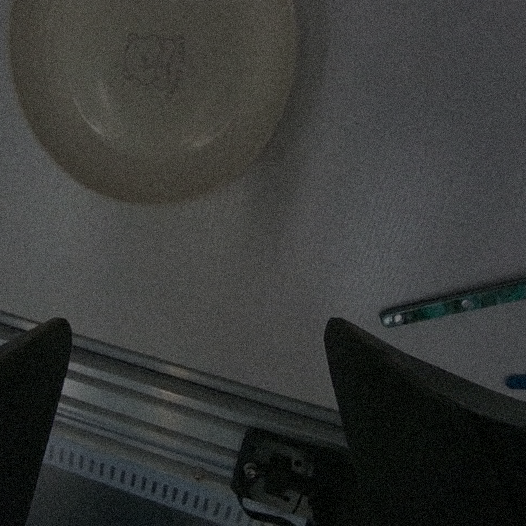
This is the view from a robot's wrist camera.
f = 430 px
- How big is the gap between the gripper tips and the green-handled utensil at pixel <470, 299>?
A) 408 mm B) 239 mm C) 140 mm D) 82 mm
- B)
